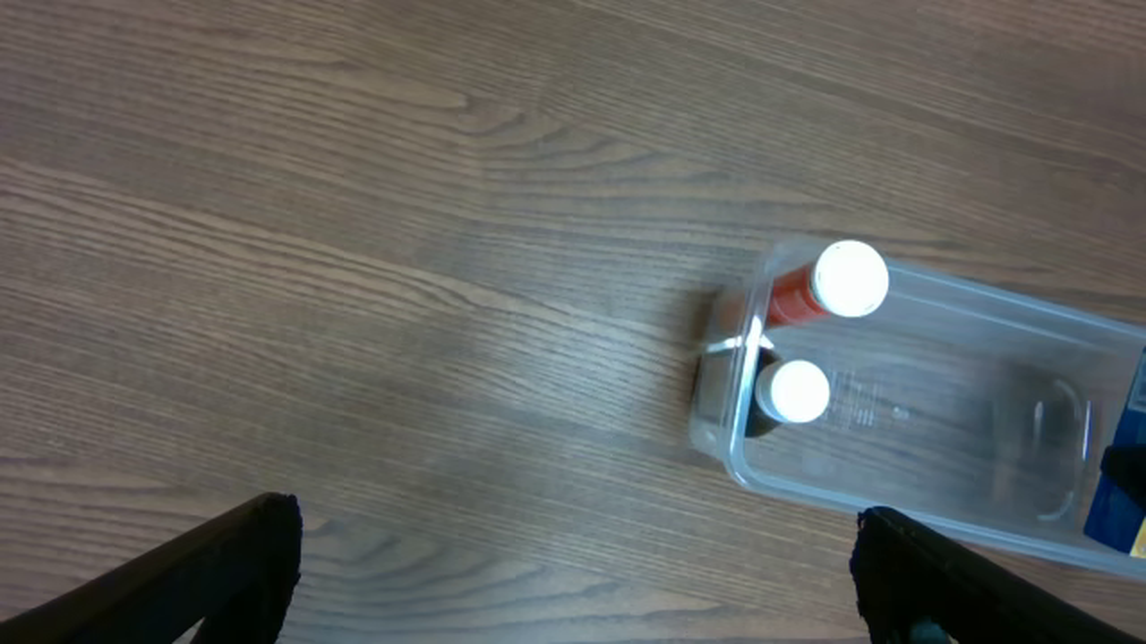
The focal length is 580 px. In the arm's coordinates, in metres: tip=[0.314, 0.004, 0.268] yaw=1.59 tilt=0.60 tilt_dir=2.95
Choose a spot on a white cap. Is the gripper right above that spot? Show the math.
White cap: at (849, 274)
Where the gripper would land: (508, 429)
Offset right in the image: about 0.142 m
Offset up in the image: about 0.076 m
Image right, in the arm's axes = (cos(yaw), sin(yaw)) = (cos(1.59), sin(1.59)) = (-0.019, 1.000)
Image up, in the arm's axes = (-sin(yaw), cos(yaw)) = (-1.000, -0.019)
Move = offset right * image right + offset up * image up = 0.142 * (-0.019, 1.000) + 0.076 * (-1.000, -0.019) = (-0.079, 0.141) m
Target = tip + move = (0.314, 0.004) + (-0.079, 0.141) = (0.235, 0.145) m
Distance to move = sqrt((-0.079)^2 + 0.141^2) = 0.162 m
Lined up (within 0.02 m)? 0.162 >= 0.02, so no
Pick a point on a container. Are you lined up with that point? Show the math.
Container: at (980, 376)
Where the gripper would land: (508, 429)
Offset right in the image: about 0.337 m
Offset up in the image: about 0.039 m
Image right, in the arm's axes = (cos(yaw), sin(yaw)) = (cos(1.59), sin(1.59)) = (-0.019, 1.000)
Image up, in the arm's axes = (-sin(yaw), cos(yaw)) = (-1.000, -0.019)
Move = offset right * image right + offset up * image up = 0.337 * (-0.019, 1.000) + 0.039 * (-1.000, -0.019) = (-0.045, 0.336) m
Target = tip + move = (0.314, 0.004) + (-0.045, 0.336) = (0.269, 0.340) m
Distance to move = sqrt((-0.045)^2 + 0.336^2) = 0.339 m
Lined up (within 0.02 m)? 0.339 >= 0.02, so no
